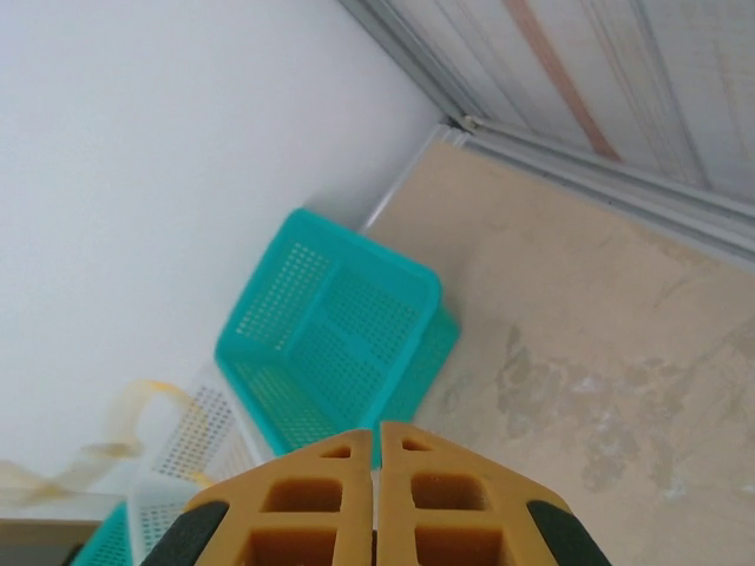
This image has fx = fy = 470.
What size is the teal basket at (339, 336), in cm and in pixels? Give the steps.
Real span ≈ 26.0 cm
Opposite edges: (273, 451), (387, 249)
Span in the image = √((387 - 273)² + (451 - 249)²) = 232 px
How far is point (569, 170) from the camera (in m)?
0.544
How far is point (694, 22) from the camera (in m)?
0.294
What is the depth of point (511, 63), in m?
0.501
